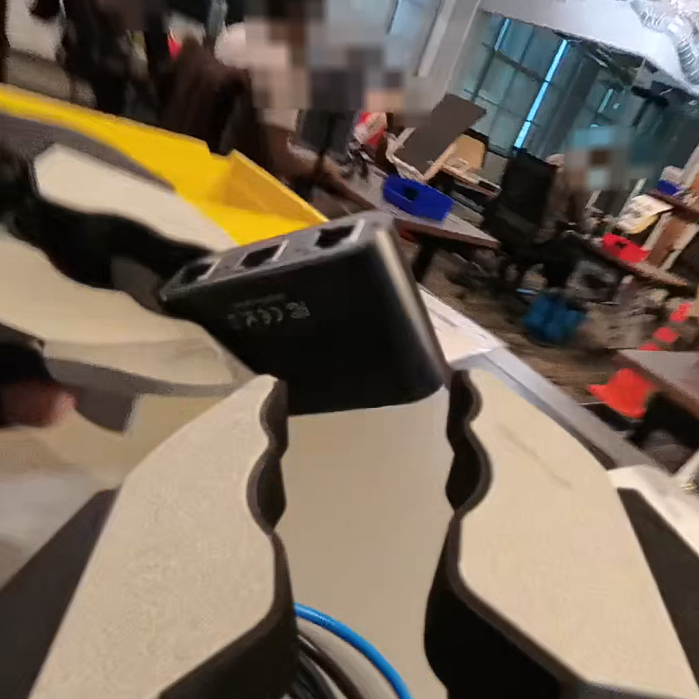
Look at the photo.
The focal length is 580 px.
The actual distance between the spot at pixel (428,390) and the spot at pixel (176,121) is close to 255 cm.
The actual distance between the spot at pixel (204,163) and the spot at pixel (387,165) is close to 299 cm.
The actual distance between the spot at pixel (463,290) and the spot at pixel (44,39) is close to 374 cm.
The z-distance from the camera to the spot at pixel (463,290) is 446 cm.
